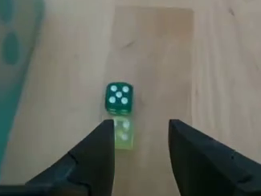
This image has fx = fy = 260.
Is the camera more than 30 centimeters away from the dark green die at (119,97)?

no

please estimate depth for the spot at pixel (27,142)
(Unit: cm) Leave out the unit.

13

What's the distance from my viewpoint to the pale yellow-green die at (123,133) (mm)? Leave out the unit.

129

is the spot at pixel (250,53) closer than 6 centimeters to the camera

no

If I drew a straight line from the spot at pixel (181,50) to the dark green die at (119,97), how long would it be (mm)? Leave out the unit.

45

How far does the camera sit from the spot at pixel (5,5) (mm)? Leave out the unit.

110

